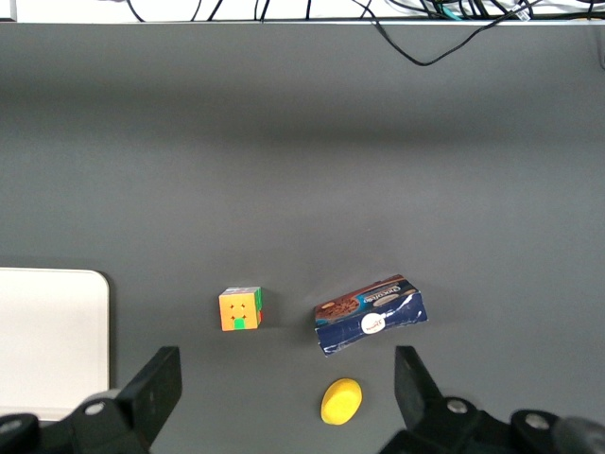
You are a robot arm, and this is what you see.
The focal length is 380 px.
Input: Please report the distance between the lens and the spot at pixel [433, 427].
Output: 92 mm
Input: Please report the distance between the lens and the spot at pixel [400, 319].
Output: 528 mm
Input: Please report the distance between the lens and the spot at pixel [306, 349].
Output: 636 mm
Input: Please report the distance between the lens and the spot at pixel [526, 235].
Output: 629 mm
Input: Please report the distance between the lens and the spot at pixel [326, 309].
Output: 599 mm
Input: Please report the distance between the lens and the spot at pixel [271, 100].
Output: 616 mm
